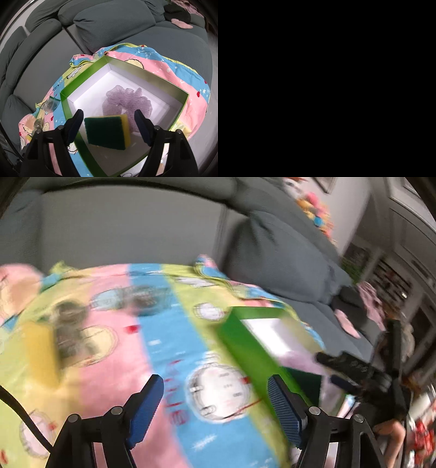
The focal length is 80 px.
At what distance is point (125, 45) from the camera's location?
15.05 inches

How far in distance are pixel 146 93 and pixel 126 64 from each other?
0.301 feet

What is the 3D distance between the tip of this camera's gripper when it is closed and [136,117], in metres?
0.044

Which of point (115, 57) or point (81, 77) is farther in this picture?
point (115, 57)

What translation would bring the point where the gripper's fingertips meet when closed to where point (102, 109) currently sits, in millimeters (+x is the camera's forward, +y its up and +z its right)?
(99, -21, -21)

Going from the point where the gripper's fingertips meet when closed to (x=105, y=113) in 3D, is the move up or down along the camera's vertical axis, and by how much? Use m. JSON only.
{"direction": "down", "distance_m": 0.024}

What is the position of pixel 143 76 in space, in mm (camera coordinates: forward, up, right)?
(179, 28, 78)

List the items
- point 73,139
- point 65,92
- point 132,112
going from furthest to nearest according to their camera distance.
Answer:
1. point 65,92
2. point 132,112
3. point 73,139

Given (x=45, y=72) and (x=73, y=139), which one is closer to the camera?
(x=73, y=139)

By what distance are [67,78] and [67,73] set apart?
0.062 meters

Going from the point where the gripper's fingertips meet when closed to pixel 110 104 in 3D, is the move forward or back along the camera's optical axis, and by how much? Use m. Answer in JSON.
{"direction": "forward", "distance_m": 0.070}

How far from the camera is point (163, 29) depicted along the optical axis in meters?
0.414

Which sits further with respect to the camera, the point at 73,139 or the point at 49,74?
the point at 49,74

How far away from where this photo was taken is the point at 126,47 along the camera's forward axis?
0.372 metres

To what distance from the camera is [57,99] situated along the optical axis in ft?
1.139

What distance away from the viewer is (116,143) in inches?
4.63

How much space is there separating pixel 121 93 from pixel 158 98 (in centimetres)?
9.6

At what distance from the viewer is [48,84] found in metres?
0.542

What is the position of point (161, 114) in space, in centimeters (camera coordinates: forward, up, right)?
(15.6, -5.8, 11.8)

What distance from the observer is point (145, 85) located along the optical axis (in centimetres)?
19.8

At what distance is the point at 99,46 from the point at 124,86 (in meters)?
0.357

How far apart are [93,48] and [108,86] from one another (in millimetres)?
347

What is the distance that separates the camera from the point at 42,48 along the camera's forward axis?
430 millimetres

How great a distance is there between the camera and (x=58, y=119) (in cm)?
29.2

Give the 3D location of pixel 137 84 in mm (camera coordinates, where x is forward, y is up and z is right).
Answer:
(231, 12, 79)

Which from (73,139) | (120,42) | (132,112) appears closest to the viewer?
(73,139)

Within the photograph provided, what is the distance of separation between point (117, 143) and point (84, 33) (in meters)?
0.560
